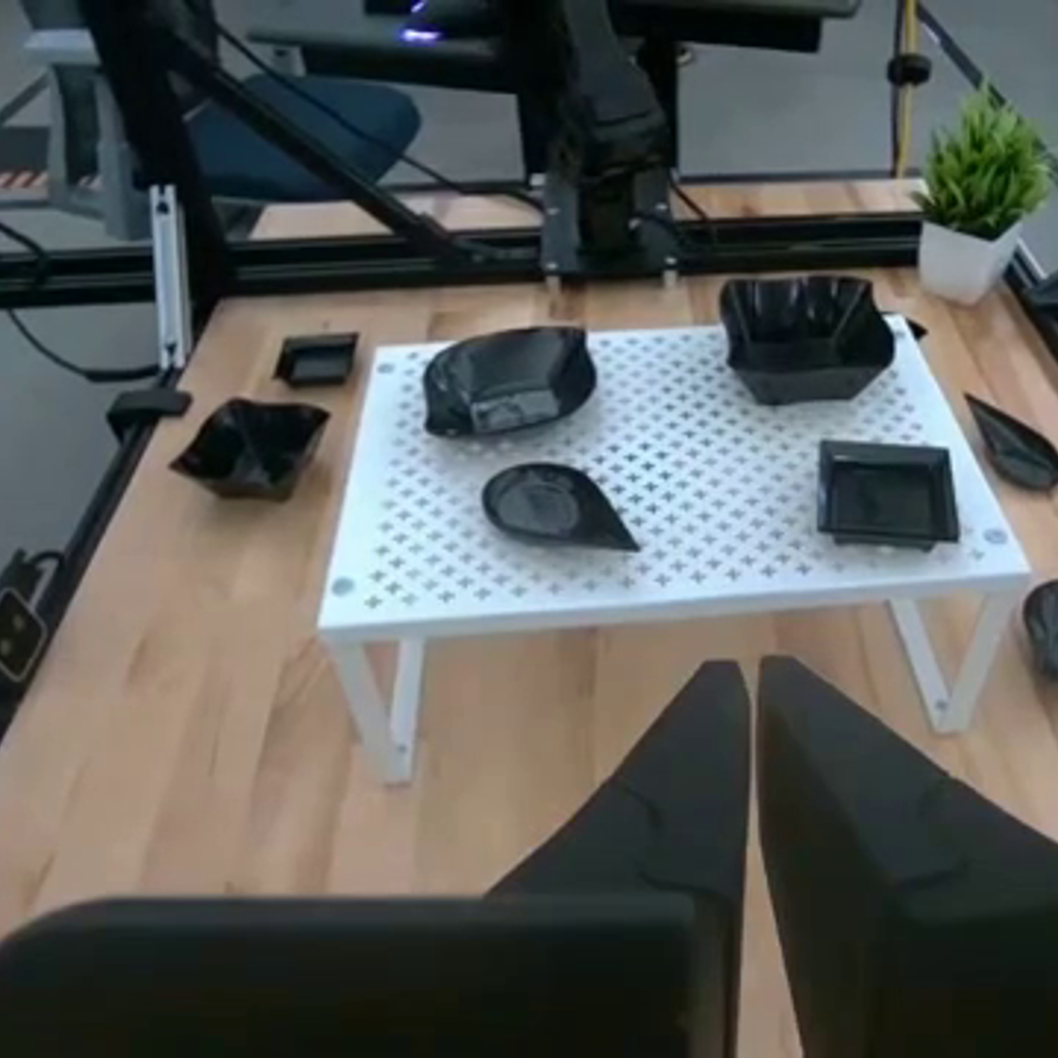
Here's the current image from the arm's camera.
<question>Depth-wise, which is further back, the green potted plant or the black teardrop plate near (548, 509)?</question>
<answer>The green potted plant</answer>
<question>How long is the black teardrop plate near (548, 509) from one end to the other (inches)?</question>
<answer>2.5 in</answer>
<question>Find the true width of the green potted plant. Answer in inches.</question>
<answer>3.4 in</answer>
